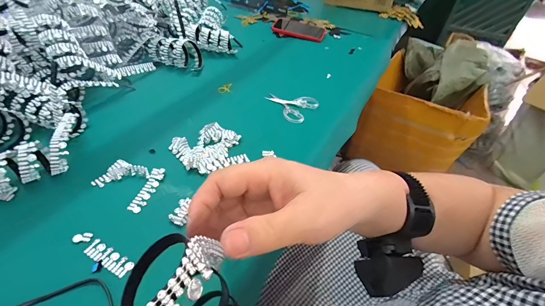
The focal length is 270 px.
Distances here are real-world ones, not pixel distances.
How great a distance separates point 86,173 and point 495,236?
514 mm

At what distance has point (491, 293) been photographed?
220 mm

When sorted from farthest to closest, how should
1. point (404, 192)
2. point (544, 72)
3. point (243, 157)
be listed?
point (544, 72), point (243, 157), point (404, 192)

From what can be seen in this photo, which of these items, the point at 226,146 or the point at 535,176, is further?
the point at 535,176

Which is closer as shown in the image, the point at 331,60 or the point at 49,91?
the point at 49,91

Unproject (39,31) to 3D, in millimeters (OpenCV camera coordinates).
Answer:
(-427, -224, 498)

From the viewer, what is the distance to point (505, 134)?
129.3 centimetres

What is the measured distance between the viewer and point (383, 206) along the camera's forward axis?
21.6cm

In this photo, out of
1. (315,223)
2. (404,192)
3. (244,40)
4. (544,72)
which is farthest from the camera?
(544,72)

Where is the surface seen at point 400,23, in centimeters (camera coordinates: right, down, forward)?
(48.8, -49.3, 103.5)

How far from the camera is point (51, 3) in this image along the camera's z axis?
56.8 cm

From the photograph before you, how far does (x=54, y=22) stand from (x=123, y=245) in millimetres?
460

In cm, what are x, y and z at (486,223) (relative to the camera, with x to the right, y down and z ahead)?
(20.1, 6.7, 25.6)

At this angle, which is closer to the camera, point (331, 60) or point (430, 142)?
point (331, 60)

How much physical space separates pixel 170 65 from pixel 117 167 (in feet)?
1.126

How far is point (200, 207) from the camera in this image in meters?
0.171

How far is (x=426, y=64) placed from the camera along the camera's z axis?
1.448 meters

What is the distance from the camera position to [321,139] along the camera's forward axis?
2.170 ft

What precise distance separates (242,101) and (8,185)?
1.577 feet

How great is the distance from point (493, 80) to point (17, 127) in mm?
1773

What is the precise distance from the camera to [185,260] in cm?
13.5

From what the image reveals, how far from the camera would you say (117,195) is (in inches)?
15.48

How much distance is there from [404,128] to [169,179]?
3.581 feet
